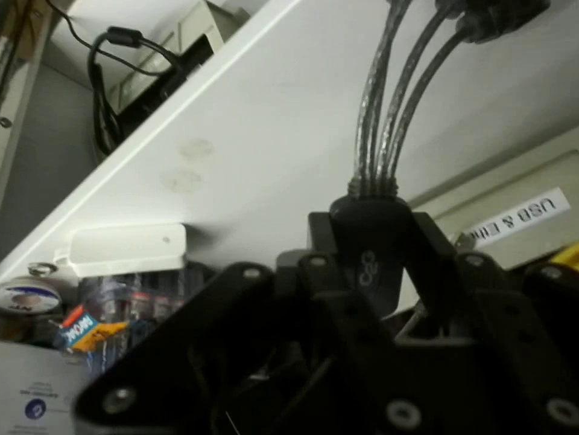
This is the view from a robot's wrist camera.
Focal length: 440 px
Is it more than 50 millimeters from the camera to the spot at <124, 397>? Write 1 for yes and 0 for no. 1
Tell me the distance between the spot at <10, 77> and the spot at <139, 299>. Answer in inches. 11.1 inches
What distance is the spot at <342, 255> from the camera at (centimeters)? 16.0 centimeters
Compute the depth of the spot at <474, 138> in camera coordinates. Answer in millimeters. 281 millimeters
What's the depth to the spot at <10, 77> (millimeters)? 425 millimeters
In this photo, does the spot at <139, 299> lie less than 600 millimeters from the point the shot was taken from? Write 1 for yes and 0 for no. 1
